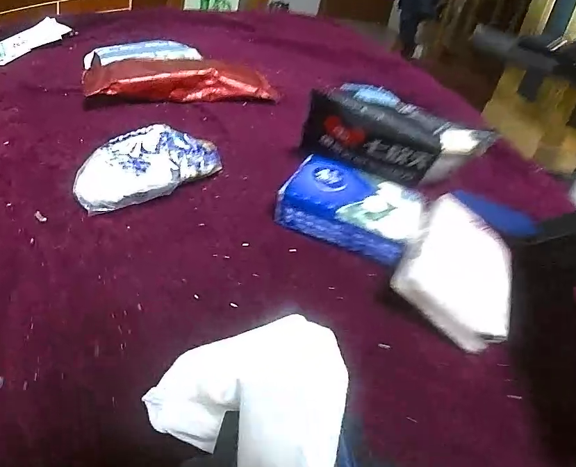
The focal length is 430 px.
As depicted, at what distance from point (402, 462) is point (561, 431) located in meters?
0.09

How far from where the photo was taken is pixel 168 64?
1.176 feet

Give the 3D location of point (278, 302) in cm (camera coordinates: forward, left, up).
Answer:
(19.5, 0.4, -3.2)

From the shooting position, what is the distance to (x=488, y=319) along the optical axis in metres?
0.18

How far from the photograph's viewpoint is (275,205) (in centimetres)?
25.4

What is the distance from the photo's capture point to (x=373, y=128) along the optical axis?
0.851ft

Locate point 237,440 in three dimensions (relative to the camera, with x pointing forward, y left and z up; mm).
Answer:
(94, 12, -50)

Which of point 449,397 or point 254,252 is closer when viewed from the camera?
point 449,397

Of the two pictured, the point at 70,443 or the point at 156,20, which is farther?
the point at 156,20

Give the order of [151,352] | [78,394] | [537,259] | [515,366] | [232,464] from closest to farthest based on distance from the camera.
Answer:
[232,464] → [78,394] → [151,352] → [515,366] → [537,259]

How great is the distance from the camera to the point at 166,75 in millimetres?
339

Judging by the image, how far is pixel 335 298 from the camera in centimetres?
20.3

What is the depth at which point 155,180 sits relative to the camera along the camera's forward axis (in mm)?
229

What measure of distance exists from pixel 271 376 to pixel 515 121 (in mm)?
2308

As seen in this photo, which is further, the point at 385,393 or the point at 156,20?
the point at 156,20

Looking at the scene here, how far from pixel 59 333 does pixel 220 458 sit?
0.11m

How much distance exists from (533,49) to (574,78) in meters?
0.02

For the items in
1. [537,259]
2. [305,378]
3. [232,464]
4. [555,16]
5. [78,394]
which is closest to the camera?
[232,464]

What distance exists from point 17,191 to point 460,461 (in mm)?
279

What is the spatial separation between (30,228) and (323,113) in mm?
185

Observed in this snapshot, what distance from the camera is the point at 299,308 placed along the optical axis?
0.638 feet

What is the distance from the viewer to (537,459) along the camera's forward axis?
14.9 centimetres

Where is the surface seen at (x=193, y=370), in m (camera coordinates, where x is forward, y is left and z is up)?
(0.122, 0.029, -0.041)
